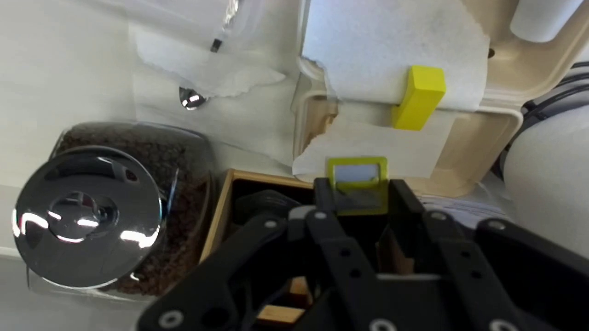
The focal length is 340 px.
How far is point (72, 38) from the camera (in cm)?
34.8
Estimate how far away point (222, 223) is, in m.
0.431
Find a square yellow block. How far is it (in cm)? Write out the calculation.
Position in the image: (426, 84)
Edges: (405, 129), (433, 67)
Size in pixels = sqrt((433 - 405)^2 + (129 - 67)^2) = 68 px
Actual size: about 6.4 cm
Distance = focal length * actual size / size in pixels = 340 * 6.4 / 68 = 32.0 cm
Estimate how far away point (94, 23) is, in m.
0.335
